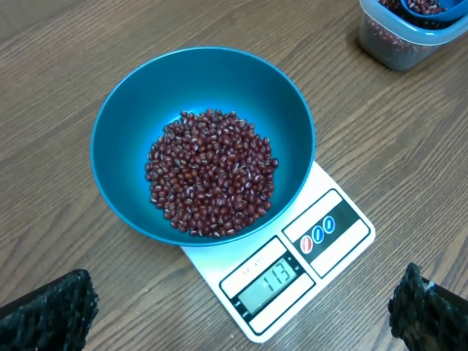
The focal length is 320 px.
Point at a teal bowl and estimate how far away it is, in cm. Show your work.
Pixel: (195, 79)
Endpoints: (203, 47), (203, 245)
Span in pixels = 245 - 47 = 198 px
Physical span: about 16.5 cm
Depth = focal length * physical span / span in pixels = 320 * 16.5 / 198 = 26.7 cm
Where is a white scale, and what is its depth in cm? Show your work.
Pixel: (266, 271)
Endpoints: (219, 298), (350, 199)
Span in pixels = sqrt((350 - 219)^2 + (298 - 199)^2) = 164 px
Physical span: about 15.2 cm
Depth = focal length * physical span / span in pixels = 320 * 15.2 / 164 = 29.7 cm
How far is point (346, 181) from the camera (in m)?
0.331
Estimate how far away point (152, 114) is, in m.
0.290
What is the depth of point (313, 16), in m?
0.425
